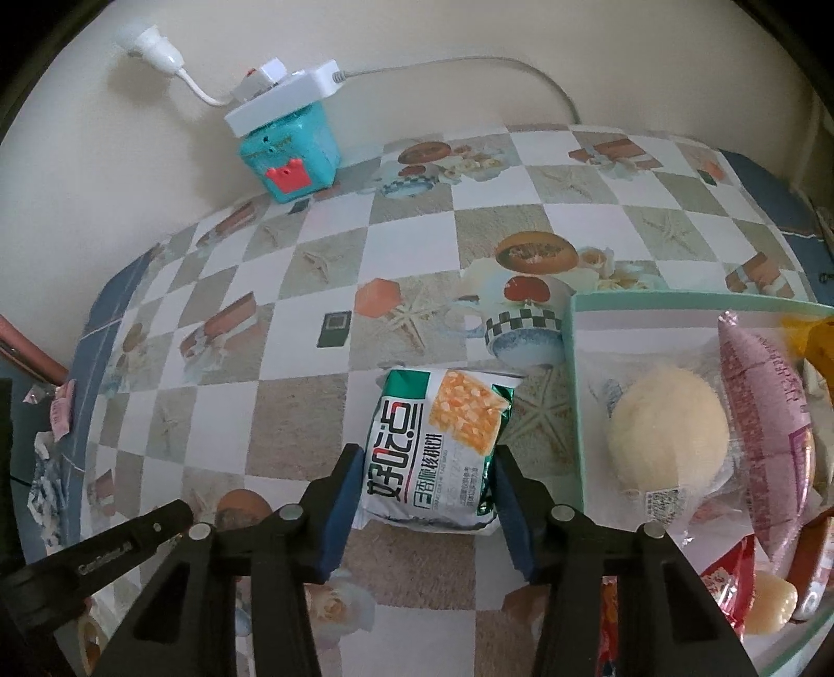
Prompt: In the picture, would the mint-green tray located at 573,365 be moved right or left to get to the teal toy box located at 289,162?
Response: left

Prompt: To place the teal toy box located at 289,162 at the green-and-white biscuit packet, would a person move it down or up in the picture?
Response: down

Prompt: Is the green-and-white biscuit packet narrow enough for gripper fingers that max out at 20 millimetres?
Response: no

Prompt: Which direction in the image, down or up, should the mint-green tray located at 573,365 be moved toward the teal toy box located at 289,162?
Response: up

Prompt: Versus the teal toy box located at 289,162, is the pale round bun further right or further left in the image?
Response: right

